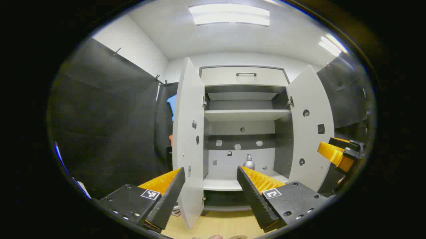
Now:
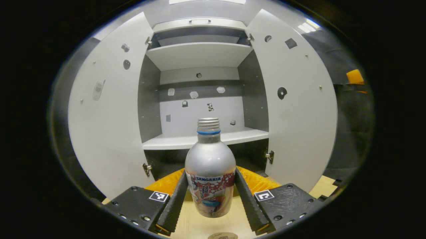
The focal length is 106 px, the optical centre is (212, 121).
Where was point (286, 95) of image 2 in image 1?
[303, 164]
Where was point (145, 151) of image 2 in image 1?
[204, 190]
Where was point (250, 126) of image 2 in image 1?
[277, 171]
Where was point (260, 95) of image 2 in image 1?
[289, 153]
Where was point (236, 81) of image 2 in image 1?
[272, 135]
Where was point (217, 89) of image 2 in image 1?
[256, 142]
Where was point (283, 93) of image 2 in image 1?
[302, 162]
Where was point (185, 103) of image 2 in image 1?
[230, 153]
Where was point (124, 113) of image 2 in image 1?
[197, 176]
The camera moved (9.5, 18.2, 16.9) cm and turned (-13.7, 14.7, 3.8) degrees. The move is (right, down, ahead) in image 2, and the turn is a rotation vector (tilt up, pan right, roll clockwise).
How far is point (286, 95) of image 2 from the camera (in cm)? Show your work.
Same point in image 1: (303, 164)
Lens distortion: too large to triangulate
Depth ≈ 23.9 cm
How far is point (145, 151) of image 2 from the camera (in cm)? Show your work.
Same point in image 1: (204, 190)
Lens distortion: too large to triangulate
Depth ≈ 29.3 cm
